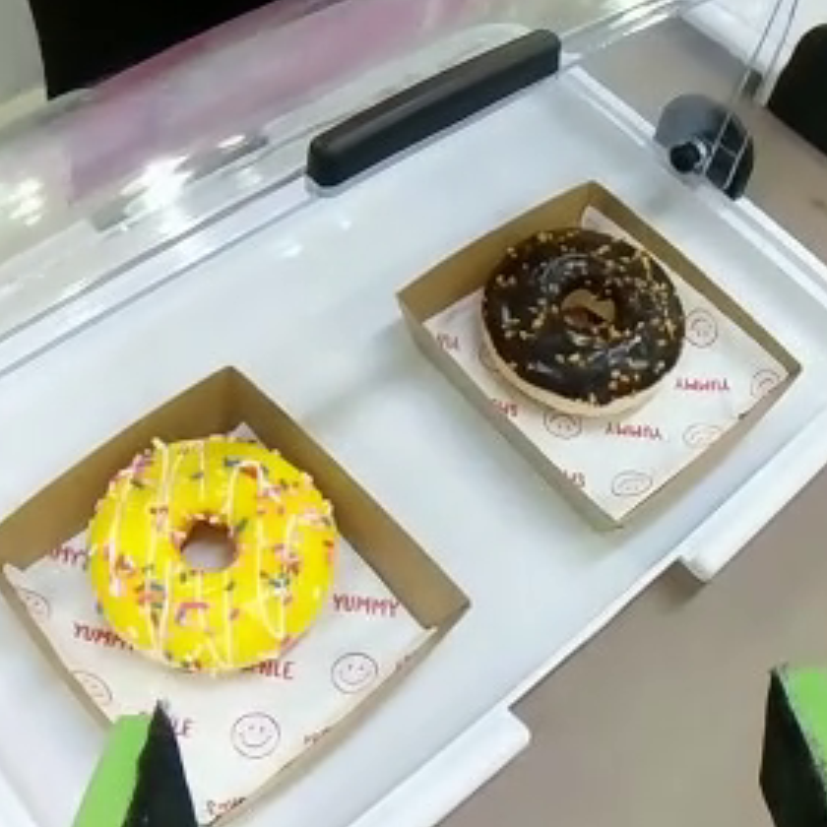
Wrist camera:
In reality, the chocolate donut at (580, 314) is 9.2 cm wide.
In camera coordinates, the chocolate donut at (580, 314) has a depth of 47.9 cm.
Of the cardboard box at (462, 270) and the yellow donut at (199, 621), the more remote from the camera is the cardboard box.
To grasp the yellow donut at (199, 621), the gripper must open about 9.3 cm.
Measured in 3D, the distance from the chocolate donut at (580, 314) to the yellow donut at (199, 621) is 21.7 cm.
